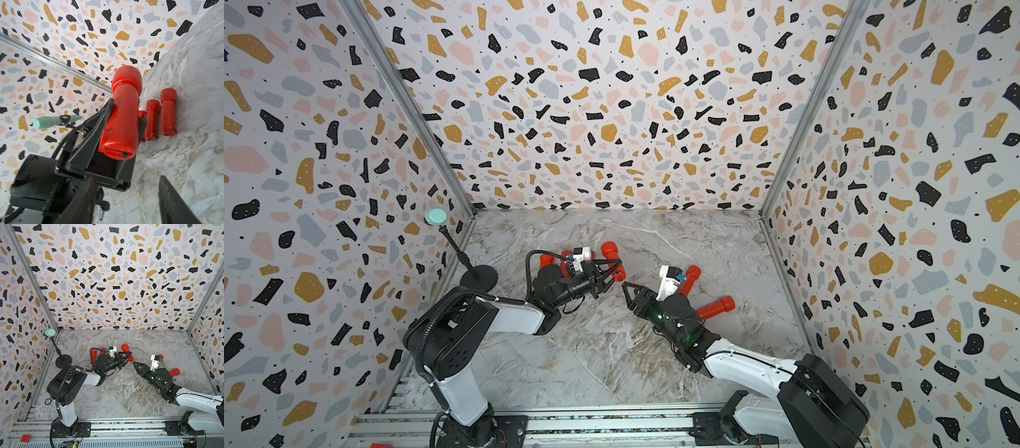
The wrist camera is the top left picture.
<question>In your own frame, how far and which ways do you need to move to touch the red flashlight located at column 125, row 90? No need to be exact.</question>
<answer>left: 3 mm, then up: 40 mm, then forward: 86 mm</answer>
